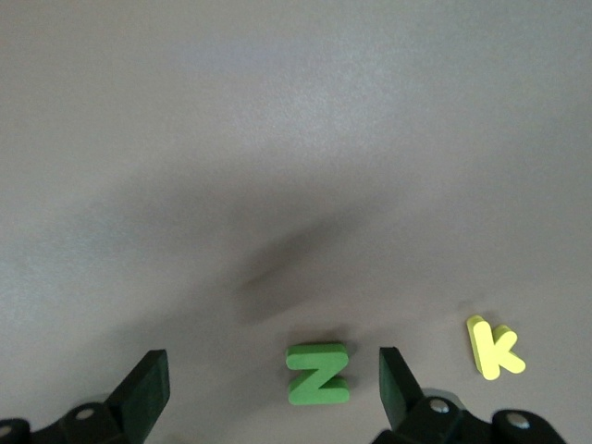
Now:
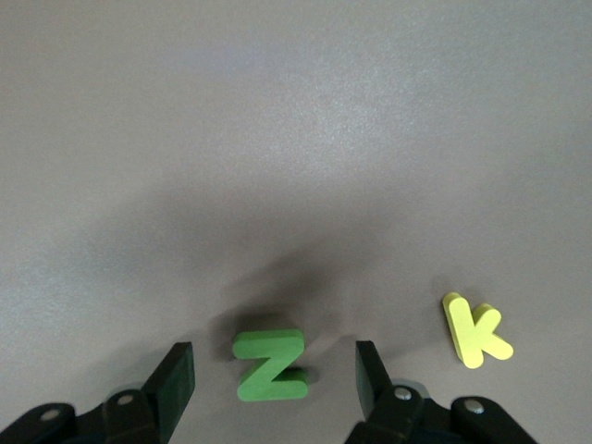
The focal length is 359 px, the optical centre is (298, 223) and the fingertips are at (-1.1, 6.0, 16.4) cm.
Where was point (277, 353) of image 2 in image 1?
[324, 365]
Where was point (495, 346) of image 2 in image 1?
[510, 362]
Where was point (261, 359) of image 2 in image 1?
[310, 370]
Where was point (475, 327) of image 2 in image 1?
[495, 346]
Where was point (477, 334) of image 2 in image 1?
[496, 351]
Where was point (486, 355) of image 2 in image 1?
[502, 369]
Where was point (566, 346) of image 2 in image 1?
[569, 362]
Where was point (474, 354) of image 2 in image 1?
[492, 368]
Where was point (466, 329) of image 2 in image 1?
[487, 347]
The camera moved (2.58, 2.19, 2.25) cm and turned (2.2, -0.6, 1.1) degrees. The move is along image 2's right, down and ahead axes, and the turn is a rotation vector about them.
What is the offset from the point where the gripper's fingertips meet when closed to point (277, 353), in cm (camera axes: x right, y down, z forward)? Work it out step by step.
Match in image 1: (324, 365)
Lens distortion: small
Without the rotation = (324, 365) rotated by (-2.2, 0.6, -1.1) degrees = (331, 381)
Shift in x = 331 - 277 = 54 px
Pixels from centre = 331 - 298 = 33 px
Depth = (focal length * move right - pixels from centre * move ahead) / shift = (359 * 2.58 - 33 * 2.25) / 54 = (926.22 - 74.25) / 54 = 851.97 / 54 = 15.8 cm
Right of the camera = (x - centre x) * depth / focal length = (277 - 298) * 15.8 / 359 = -0.9 cm
Down from the camera = (y - centre y) * depth / focal length = (353 - 223) * 15.8 / 359 = 5.7 cm
Offset = (right, down, depth) - fingertips = (-0.9, 5.7, 15.8) - (-1.1, 6.0, 16.4) = (0.2, -0.3, -0.6) cm
Between the fingers? yes
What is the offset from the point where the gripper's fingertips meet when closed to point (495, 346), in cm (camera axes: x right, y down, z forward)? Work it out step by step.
Match in image 1: (510, 362)
Lens distortion: small
Without the rotation = (510, 362) rotated by (-2.2, 0.6, -1.1) degrees = (521, 375)
Shift in y = 375 - 346 = 29 px
Pixels from centre = 375 - 223 = 152 px
Depth = (focal length * move down - pixels from centre * move ahead) / shift = (359 * 2.19 - 152 * 2.25) / 29 = (786.21 - 342) / 29 = 444.21 / 29 = 15.3 cm
Right of the camera = (x - centre x) * depth / focal length = (495 - 298) * 15.3 / 359 = 8.4 cm
Down from the camera = (y - centre y) * depth / focal length = (346 - 223) * 15.3 / 359 = 5.2 cm
Offset = (right, down, depth) - fingertips = (8.4, 5.2, 15.3) - (-1.1, 6.0, 16.4) = (9.5, -0.8, -1.1) cm
Between the fingers? no
